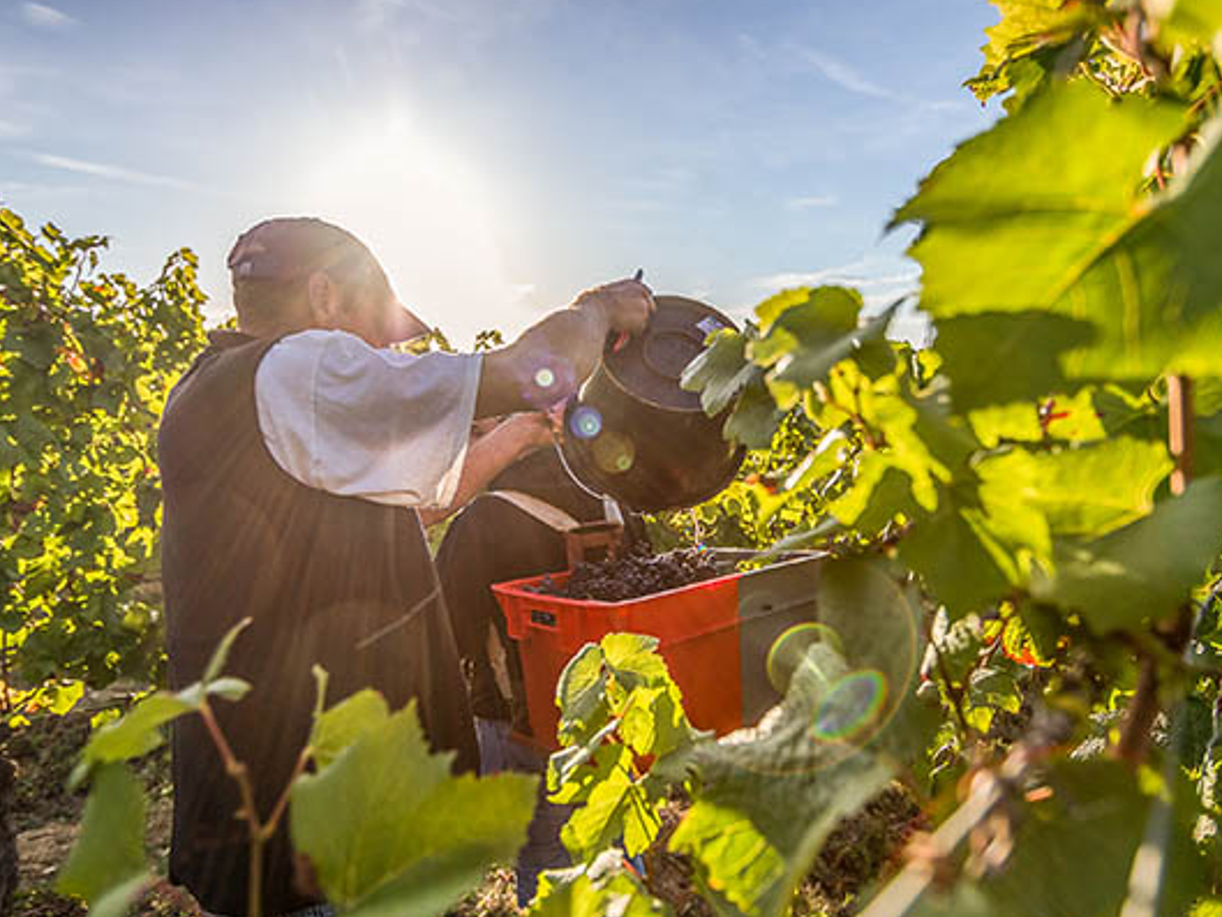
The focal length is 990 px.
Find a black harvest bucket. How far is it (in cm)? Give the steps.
Pixel: (652, 416)
Edge pixels: (634, 509), (677, 296)
Span in the image = sqrt((677 - 634)^2 + (509 - 296)^2) = 217 px
Real span ≈ 29.6 cm
Depth = focal length * real span / span in the image = 990 * 29.6 / 217 = 135.0 cm
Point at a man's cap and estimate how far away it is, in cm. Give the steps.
Pixel: (310, 255)
Edge pixels: (239, 239), (428, 329)
Span in the image = sqrt((428 - 239)^2 + (329 - 239)^2) = 209 px
Real span ≈ 31.0 cm
Depth = focal length * real span / span in the image = 990 * 31.0 / 209 = 146.8 cm
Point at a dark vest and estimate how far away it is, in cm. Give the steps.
Pixel: (294, 620)
Edge pixels: (262, 343), (299, 906)
Span in the image = sqrt((299 - 262)^2 + (906 - 343)^2) = 564 px
Real span ≈ 71.5 cm
Depth = focal length * real span / span in the image = 990 * 71.5 / 564 = 125.5 cm
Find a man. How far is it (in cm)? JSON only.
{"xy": [326, 580], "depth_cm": 127.7}
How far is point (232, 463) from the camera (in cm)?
123.5
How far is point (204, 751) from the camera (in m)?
1.201
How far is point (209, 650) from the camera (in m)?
1.239
